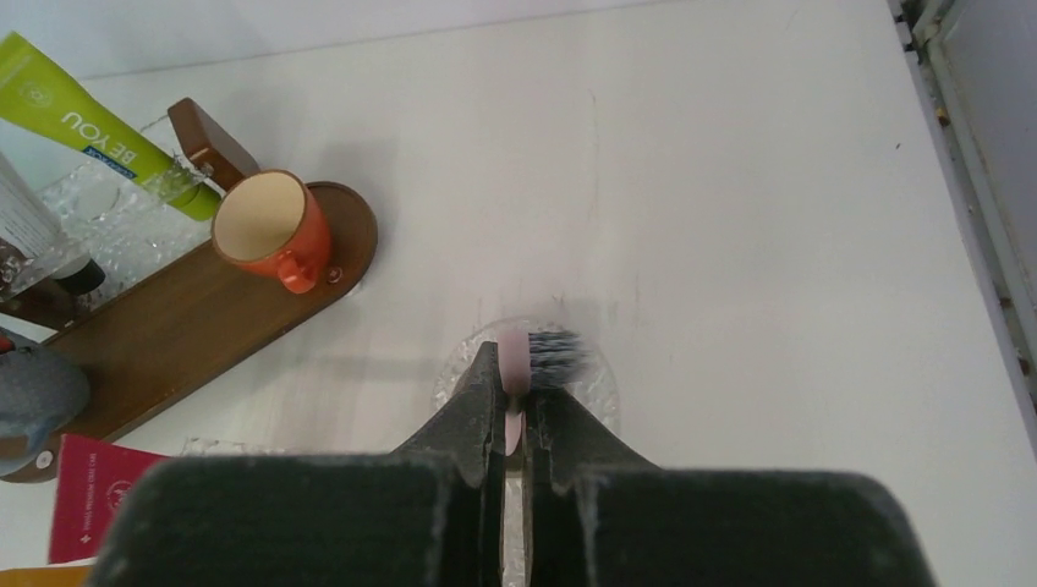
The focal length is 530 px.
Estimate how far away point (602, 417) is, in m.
0.314
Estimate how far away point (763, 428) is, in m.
0.296
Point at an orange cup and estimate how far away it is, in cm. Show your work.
Pixel: (272, 232)
Edges: (223, 199), (329, 252)
Span in the image = √((329 - 223)² + (252 - 199)²) = 119 px
Real span ≈ 7.2 cm
Depth = focal length × real span / span in the image = 530 × 7.2 / 119 = 32.1 cm
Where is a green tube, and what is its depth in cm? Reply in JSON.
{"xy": [48, 104], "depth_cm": 31.1}
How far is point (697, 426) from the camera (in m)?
0.303
